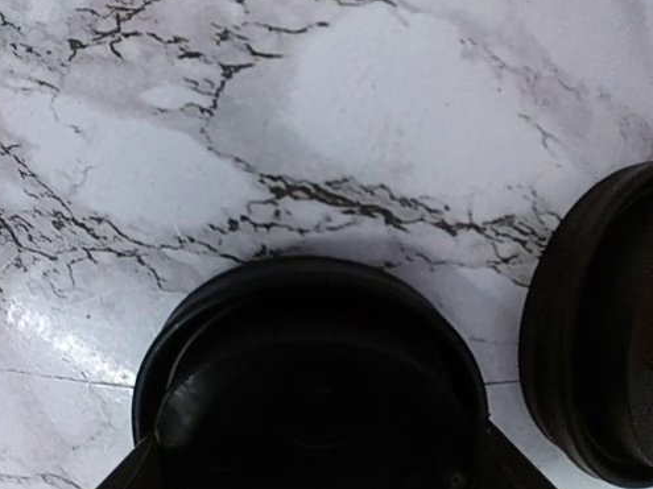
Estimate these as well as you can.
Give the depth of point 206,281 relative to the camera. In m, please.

The camera is 0.101 meters from point 206,281.

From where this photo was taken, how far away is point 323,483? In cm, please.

About 8.3 centimeters.

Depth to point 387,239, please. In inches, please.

Roughly 4.0 inches from the viewpoint.

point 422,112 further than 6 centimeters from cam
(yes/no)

yes

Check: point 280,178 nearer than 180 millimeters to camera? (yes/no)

yes

